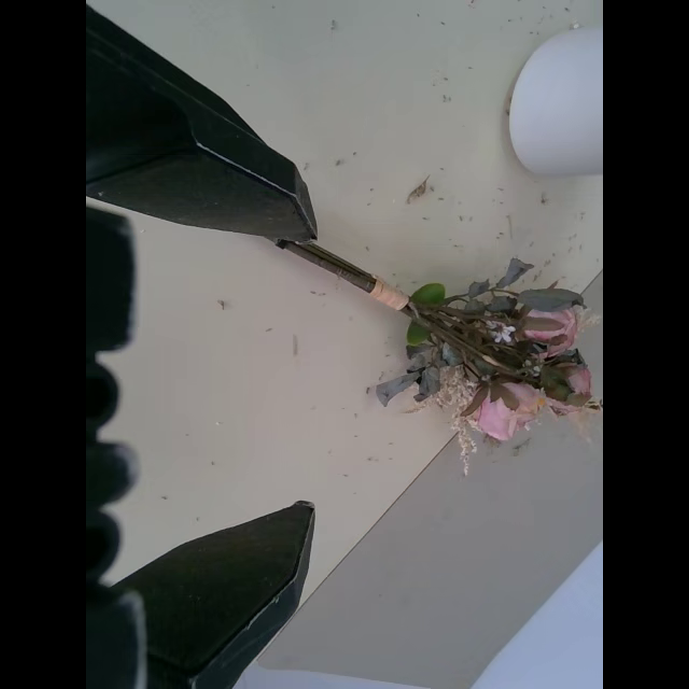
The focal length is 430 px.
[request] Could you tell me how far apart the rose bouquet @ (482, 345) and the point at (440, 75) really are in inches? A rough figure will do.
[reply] 6 in
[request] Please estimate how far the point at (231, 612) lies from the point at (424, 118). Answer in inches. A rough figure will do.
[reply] 10 in
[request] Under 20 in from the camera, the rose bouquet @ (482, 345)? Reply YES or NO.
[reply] YES
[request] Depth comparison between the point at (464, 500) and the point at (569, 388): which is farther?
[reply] the point at (464, 500)
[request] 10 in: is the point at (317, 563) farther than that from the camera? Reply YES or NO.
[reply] YES
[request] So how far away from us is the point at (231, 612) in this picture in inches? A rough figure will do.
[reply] 3 in
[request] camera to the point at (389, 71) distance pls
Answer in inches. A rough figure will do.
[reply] 9 in
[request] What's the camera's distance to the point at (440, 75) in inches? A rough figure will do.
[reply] 10 in
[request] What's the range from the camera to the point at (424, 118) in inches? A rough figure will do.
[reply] 10 in
